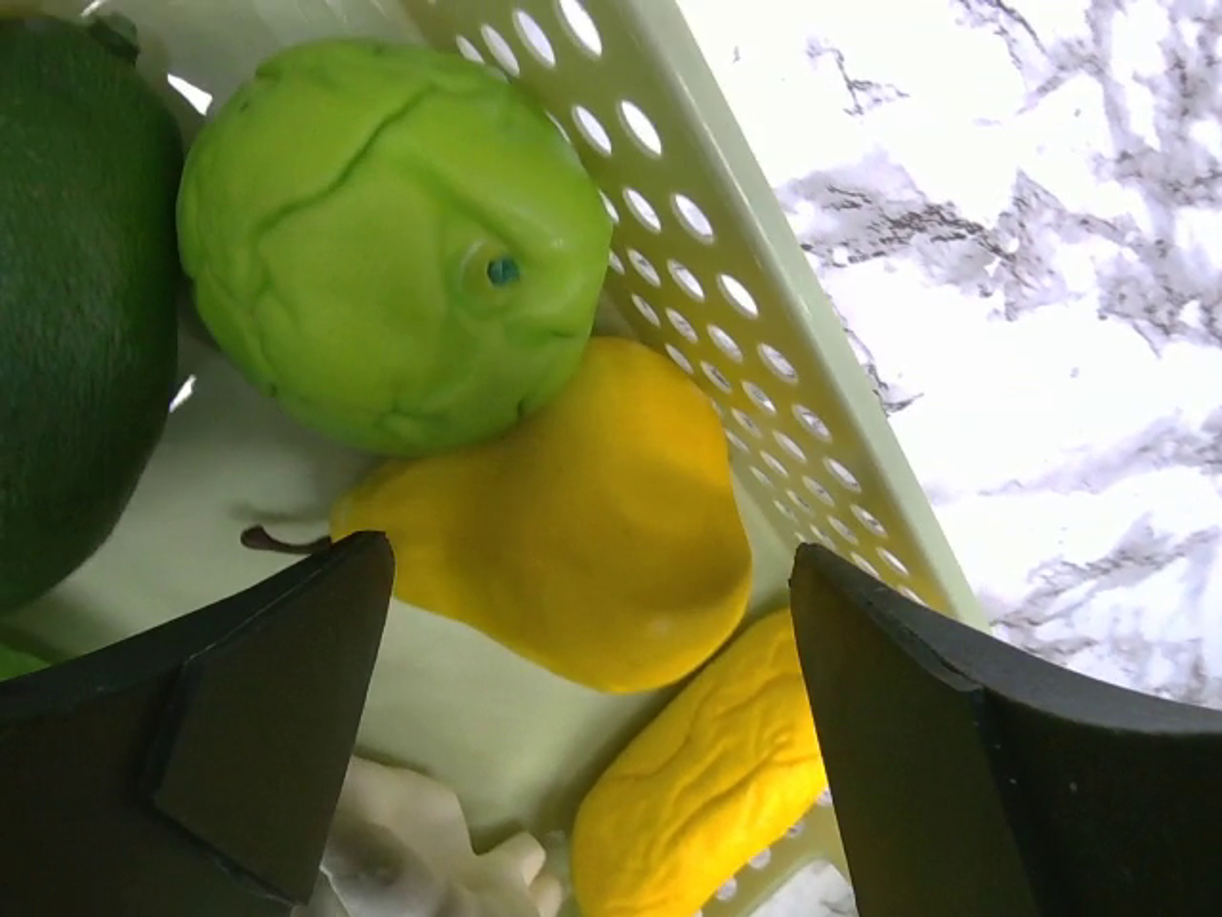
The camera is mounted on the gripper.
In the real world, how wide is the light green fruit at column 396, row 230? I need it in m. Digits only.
0.061
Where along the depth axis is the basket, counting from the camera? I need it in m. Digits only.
0.121
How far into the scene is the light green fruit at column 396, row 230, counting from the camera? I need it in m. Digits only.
0.096
